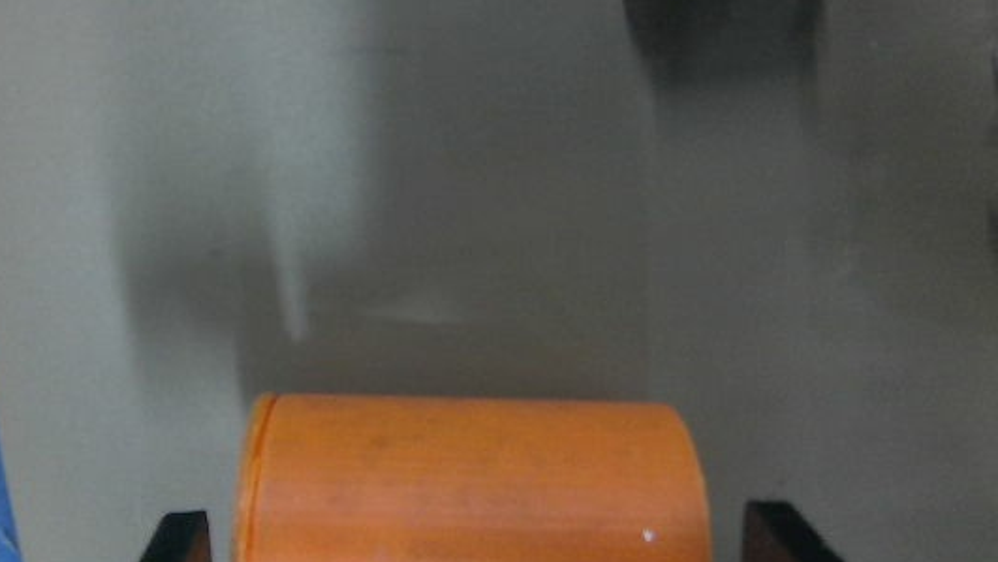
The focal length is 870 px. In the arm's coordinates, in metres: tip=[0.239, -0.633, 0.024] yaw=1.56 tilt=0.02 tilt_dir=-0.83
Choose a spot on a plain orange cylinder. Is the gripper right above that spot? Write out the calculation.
Plain orange cylinder: at (470, 512)
Spot straight below the gripper: (469, 526)
Gap right in the picture ≈ 0.000 m
Gap up in the picture ≈ 0.009 m
Picture right, in the arm's axes = (cos(yaw), sin(yaw)) = (cos(1.56), sin(1.56)) = (0.011, 1.000)
Picture up, in the arm's axes = (-sin(yaw), cos(yaw)) = (-1.000, 0.011)
Move = gap right · picture right + gap up · picture up = 0.000 · (0.011, 1.000) + 0.009 · (-1.000, 0.011) = (-0.009, 0.000) m
New position = tip + move = (0.239, -0.633) + (-0.009, 0.000) = (0.230, -0.633) m
Distance to move = √((-0.009)² + 0.000²) = 0.009 m
Lined up (within 0.02 m)? 0.009 < 0.02, so yes
